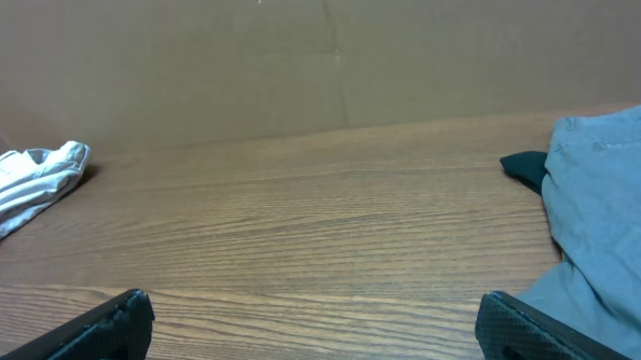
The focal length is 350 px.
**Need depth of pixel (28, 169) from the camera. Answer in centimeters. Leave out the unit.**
60

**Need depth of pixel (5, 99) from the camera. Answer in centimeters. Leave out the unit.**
73

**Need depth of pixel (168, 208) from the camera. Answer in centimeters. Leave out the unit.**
51

